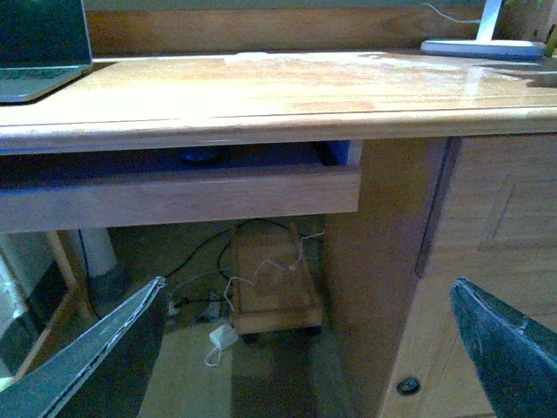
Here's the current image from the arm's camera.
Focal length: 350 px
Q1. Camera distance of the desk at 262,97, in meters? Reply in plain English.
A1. About 0.392 m.

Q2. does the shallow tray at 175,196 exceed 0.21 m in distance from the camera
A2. Yes

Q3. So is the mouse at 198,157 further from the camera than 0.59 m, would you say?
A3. No

